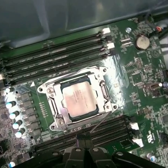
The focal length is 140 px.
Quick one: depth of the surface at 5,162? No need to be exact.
It's about 0.18 meters away.
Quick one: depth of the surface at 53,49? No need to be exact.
It's about 0.19 meters away.
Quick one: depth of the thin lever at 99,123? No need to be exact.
It's about 0.20 meters away.
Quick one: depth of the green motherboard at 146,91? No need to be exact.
It's about 0.22 meters away.
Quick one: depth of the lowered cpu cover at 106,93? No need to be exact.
It's about 0.20 meters away.
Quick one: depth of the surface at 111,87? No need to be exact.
It's about 0.21 meters away.
